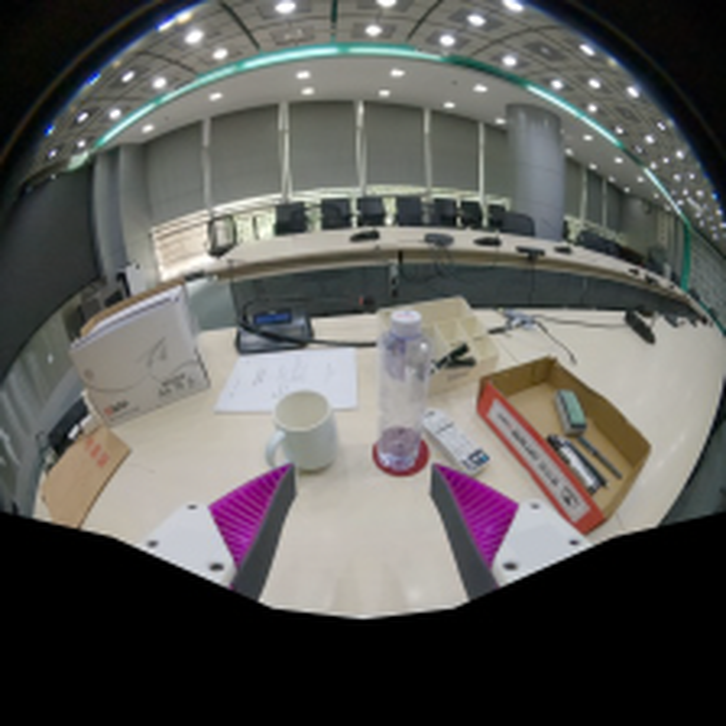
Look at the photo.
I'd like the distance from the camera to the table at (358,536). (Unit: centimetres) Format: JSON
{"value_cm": 31.5}
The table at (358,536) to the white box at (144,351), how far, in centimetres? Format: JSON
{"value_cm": 51.3}
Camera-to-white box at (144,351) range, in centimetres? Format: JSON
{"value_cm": 43.8}
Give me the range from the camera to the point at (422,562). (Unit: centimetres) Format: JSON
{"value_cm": 27.9}
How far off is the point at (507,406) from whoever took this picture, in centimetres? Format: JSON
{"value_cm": 41.3}
